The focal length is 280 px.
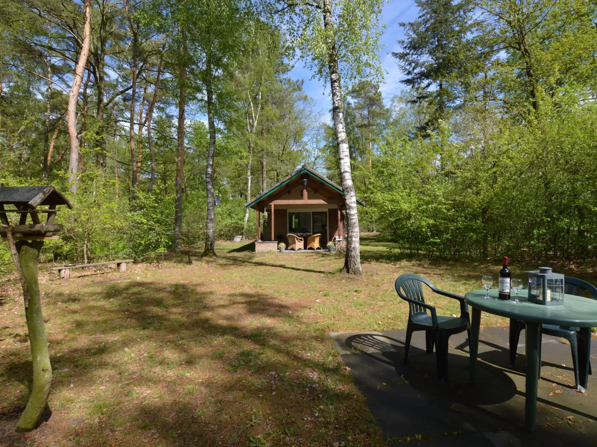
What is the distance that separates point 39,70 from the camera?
14.2 meters

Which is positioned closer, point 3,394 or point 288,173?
point 3,394

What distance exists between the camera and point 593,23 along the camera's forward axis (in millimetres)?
10859

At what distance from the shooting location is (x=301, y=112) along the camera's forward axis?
76.1ft

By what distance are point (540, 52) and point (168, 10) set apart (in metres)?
14.6

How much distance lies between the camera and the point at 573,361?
2476 mm

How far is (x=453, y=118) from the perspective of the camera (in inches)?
589

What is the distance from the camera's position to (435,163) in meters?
11.6

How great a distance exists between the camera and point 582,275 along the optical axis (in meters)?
7.30

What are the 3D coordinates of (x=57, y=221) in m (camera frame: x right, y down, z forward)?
(-6.74, -0.05, 7.82)

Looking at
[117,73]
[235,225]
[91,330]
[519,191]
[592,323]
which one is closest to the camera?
[592,323]

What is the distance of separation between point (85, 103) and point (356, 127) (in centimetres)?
2078

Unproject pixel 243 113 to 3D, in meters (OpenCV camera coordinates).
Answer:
(-3.59, -7.21, 18.21)

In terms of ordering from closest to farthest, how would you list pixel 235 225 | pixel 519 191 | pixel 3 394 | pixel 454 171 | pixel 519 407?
pixel 519 407, pixel 3 394, pixel 519 191, pixel 454 171, pixel 235 225

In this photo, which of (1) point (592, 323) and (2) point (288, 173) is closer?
(1) point (592, 323)

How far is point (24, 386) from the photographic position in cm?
280

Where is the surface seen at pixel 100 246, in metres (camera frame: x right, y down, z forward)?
(-6.27, 0.74, 8.83)

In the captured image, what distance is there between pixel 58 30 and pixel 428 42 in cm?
1990

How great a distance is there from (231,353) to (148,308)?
2.80 metres

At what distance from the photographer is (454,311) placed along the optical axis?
4.92 meters

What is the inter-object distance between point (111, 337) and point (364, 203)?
1195 centimetres

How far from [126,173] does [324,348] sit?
86.8ft

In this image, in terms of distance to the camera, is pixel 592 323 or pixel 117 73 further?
pixel 117 73
